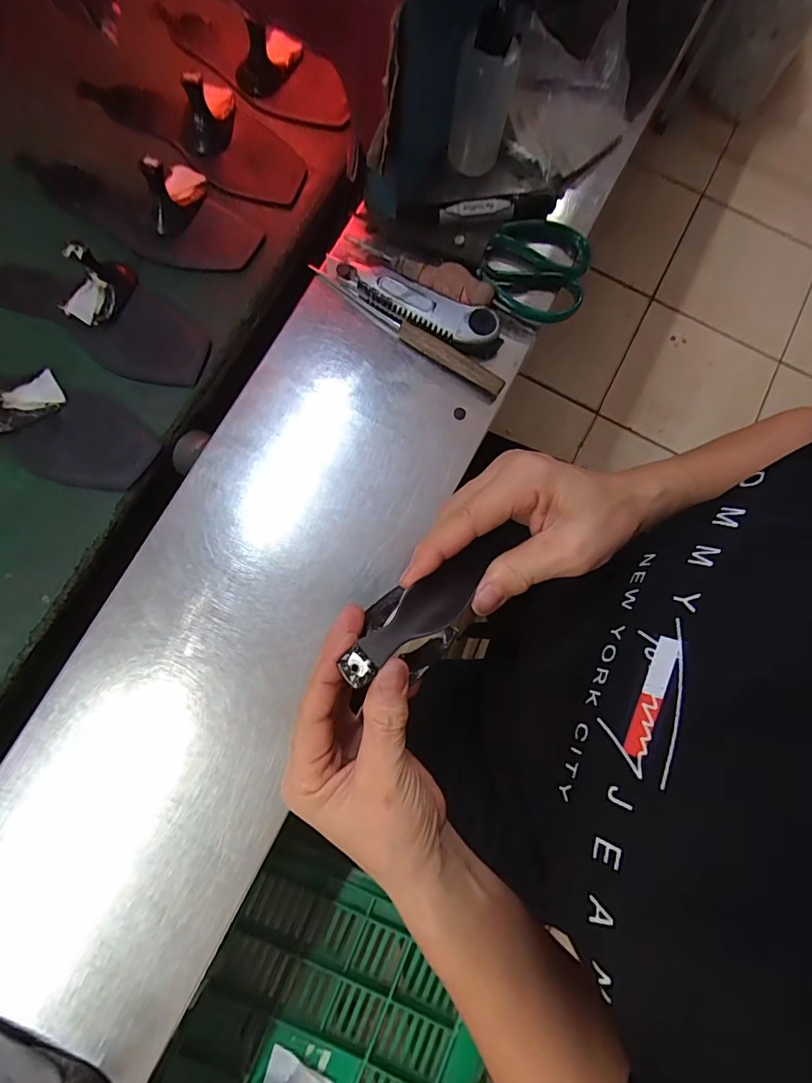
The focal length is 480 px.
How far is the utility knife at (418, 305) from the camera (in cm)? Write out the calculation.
Edge pixels: (335, 275), (501, 340)
Real span across the view ≈ 15.9 cm
Span in the image = √((501 − 335)² + (340 − 275)²) = 178 px
Depth = focal length × real span ÷ span in the image = 480 × 15.9 ÷ 178 = 42.9 cm
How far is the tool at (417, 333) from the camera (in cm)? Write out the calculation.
Edge pixels: (309, 268), (503, 389)
Real span across the view ≈ 20.4 cm
Span in the image = √((503 − 309)² + (389 − 268)²) = 229 px
Depth = focal length × real span ÷ span in the image = 480 × 20.4 ÷ 229 = 42.8 cm
